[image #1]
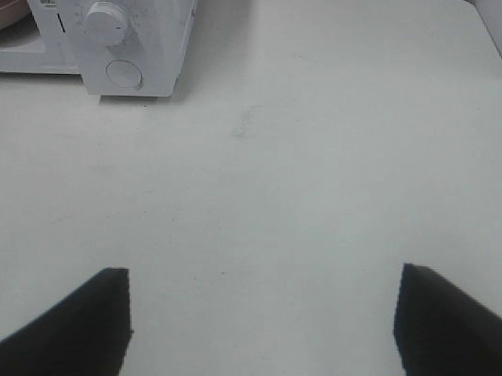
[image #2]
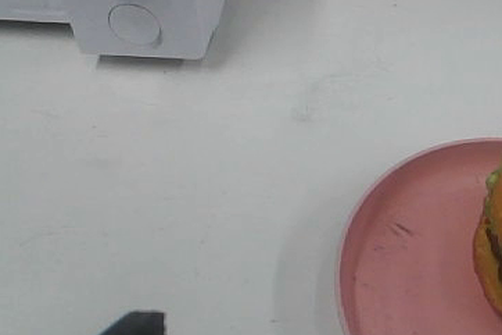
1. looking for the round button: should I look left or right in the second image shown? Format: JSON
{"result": "left"}
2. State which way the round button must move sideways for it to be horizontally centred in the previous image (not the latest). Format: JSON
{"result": "right"}
